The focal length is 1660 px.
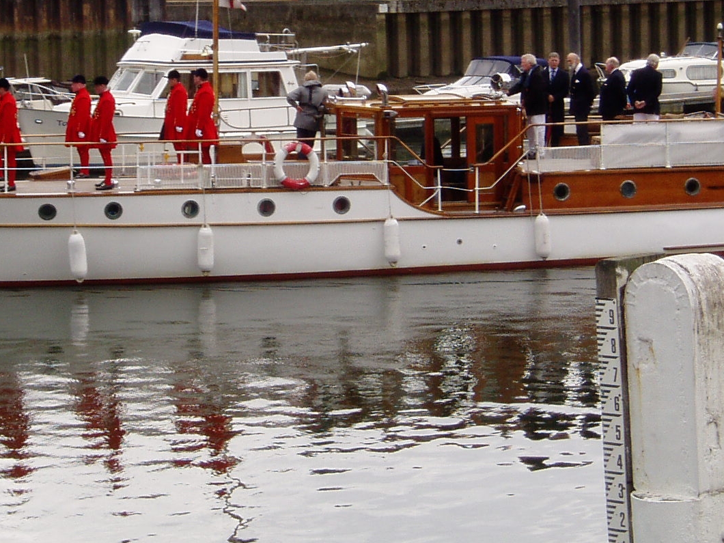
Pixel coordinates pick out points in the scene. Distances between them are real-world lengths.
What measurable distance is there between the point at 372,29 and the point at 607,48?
9111 mm

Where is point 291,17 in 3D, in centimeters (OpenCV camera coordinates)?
(-220, -795, 5155)

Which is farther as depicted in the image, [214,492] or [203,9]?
[203,9]

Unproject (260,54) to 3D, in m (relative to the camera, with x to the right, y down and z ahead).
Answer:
(-1.69, -3.62, 27.54)

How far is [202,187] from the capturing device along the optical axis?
21.5 m

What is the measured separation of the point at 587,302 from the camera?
2147 centimetres

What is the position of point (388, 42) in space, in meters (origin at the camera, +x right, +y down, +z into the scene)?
(0.84, -7.04, 50.76)

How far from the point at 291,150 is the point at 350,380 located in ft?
18.3

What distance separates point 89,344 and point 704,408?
13.6 m

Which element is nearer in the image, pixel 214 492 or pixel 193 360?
pixel 214 492

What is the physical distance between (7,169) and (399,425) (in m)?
8.01

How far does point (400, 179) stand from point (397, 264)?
1.25 m

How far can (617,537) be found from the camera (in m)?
6.40

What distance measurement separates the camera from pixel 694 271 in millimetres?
5814

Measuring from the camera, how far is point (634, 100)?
2459 centimetres

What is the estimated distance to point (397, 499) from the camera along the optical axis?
13077 millimetres

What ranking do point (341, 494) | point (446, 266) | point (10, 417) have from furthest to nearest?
point (446, 266), point (10, 417), point (341, 494)

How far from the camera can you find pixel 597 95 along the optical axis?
28047mm

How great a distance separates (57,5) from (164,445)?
123 feet

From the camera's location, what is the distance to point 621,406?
6185 mm

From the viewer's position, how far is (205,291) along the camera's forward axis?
2172 cm

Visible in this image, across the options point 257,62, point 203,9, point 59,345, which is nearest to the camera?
point 59,345

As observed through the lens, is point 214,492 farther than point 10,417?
No
